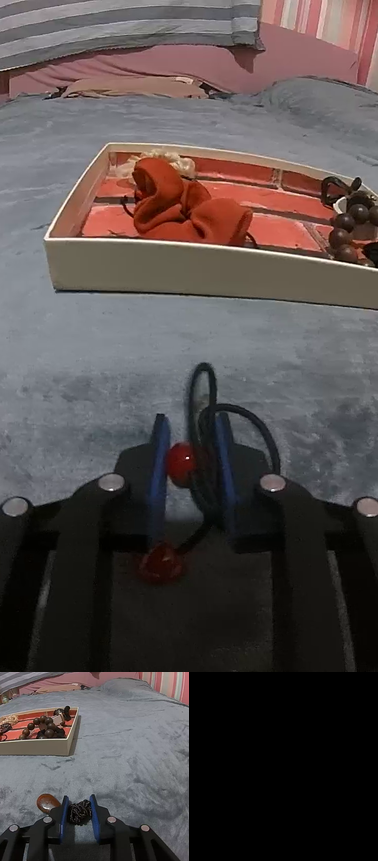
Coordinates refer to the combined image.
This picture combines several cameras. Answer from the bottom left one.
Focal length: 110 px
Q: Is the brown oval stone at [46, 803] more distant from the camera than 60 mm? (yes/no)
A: yes
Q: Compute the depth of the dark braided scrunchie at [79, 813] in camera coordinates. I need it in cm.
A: 10.0 cm
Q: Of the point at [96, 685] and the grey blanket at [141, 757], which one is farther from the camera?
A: the point at [96, 685]
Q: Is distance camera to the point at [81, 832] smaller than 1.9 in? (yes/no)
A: no
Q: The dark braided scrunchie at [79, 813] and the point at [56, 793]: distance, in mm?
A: 49 mm
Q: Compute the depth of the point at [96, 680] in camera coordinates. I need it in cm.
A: 135.1 cm
